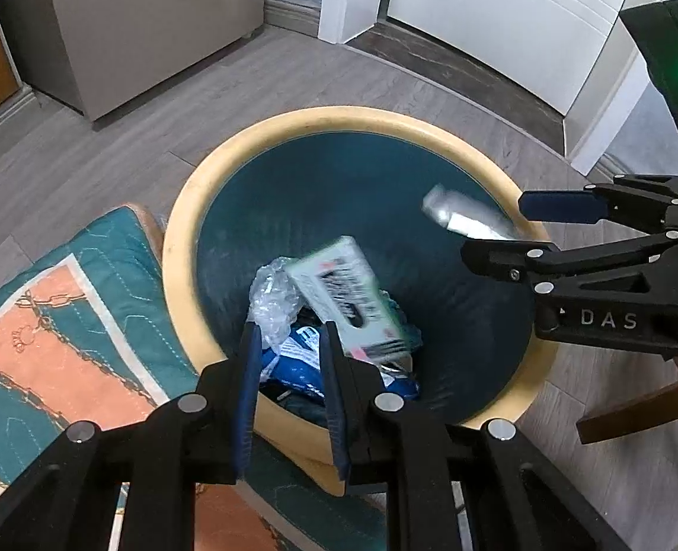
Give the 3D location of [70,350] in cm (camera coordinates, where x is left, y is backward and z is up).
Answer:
(15.9, -17.3, -4.9)

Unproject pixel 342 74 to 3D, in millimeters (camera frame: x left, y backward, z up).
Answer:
(-21, -778, 475)

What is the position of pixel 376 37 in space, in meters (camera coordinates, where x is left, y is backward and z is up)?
(-0.135, -0.935, 0.715)

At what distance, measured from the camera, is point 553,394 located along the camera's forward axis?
0.474 metres

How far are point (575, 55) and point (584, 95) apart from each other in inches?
4.92

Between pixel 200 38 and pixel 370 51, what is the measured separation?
0.470 meters

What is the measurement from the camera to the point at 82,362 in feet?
0.563

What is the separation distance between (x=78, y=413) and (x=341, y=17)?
101.3 centimetres

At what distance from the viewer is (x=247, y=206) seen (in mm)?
265

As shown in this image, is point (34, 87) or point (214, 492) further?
point (34, 87)

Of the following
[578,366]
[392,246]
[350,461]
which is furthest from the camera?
[578,366]

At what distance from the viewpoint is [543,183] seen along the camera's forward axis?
0.714m

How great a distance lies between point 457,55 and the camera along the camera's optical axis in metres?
0.977

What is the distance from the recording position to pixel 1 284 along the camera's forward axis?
0.391 meters

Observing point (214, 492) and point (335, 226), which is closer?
point (214, 492)

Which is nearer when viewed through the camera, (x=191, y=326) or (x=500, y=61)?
(x=191, y=326)

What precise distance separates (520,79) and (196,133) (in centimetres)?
98.6

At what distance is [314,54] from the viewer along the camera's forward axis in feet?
2.672

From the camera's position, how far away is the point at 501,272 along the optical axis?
154mm

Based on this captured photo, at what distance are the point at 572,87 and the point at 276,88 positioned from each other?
88.9 centimetres

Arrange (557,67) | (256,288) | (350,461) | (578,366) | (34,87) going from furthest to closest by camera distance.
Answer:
(557,67) → (34,87) → (578,366) → (256,288) → (350,461)

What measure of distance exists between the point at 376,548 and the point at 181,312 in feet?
0.539

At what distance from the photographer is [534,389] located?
18.2cm
